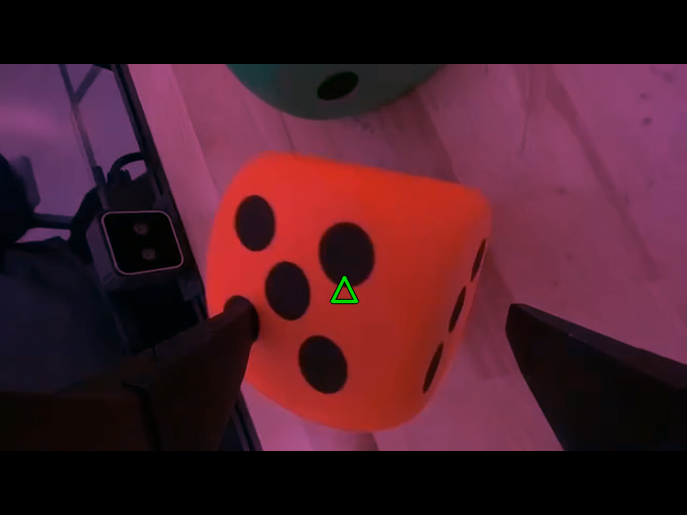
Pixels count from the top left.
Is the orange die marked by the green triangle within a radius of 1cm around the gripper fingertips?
no

